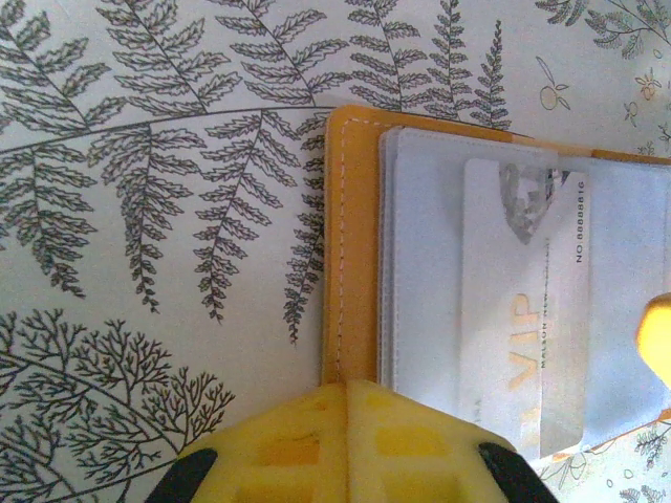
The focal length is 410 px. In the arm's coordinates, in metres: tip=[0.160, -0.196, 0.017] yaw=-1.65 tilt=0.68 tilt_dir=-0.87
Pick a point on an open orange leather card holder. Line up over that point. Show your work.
Open orange leather card holder: pixel (351, 241)
Going straight down, the gripper lands at: (336, 395)
Gap right in the image ≈ 0.000 m
Gap up in the image ≈ 0.037 m
Image right, in the arm's axes = (cos(yaw), sin(yaw)) = (cos(-1.65), sin(-1.65)) = (-0.079, -0.997)
Image up, in the arm's axes = (-sin(yaw), cos(yaw)) = (0.997, -0.079)
Move = gap right · image right + gap up · image up = 0.000 · (-0.079, -0.997) + 0.037 · (0.997, -0.079) = (0.037, -0.003) m
Goal = tip + move = (0.160, -0.196) + (0.037, -0.003) = (0.197, -0.199) m
Distance to move = √(0.037² + (-0.003)²) = 0.037 m
Lined up already (within 0.02 m)? 0.037 ≥ 0.02, so no
